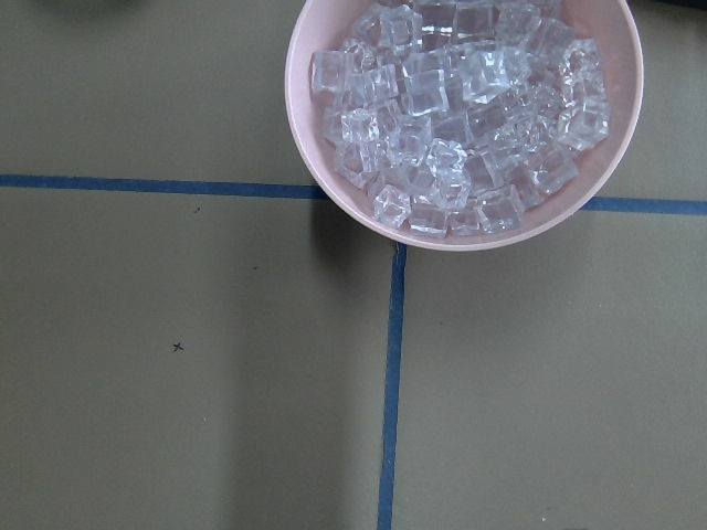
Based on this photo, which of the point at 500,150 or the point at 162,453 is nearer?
the point at 500,150

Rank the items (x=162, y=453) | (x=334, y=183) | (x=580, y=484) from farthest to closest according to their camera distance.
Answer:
(x=162, y=453) > (x=580, y=484) > (x=334, y=183)

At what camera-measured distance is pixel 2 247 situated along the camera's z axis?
1.367ft

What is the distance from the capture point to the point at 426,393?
1.248 ft

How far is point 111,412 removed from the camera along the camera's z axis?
0.40 metres

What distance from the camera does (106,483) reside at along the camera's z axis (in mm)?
396

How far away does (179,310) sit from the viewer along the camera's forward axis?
40.1 cm

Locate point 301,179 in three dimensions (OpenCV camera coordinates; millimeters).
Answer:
(-42, -66, 399)

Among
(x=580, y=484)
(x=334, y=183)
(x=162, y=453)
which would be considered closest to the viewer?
(x=334, y=183)

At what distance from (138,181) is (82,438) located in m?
0.21

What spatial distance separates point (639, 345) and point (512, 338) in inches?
3.56

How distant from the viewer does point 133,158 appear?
41.2 cm

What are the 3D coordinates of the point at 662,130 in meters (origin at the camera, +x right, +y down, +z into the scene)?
(0.228, -0.098, 0.378)

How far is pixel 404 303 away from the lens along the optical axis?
386 mm

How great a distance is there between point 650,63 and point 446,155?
0.19 meters

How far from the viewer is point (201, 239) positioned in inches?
15.86

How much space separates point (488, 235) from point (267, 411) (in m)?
0.21

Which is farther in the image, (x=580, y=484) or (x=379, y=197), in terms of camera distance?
(x=580, y=484)

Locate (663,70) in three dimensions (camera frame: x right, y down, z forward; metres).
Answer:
(0.231, -0.145, 0.380)

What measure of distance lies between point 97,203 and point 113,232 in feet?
0.09

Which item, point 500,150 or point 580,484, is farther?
point 580,484

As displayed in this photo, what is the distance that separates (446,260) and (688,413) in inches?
8.01

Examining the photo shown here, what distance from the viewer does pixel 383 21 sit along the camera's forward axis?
0.34 m
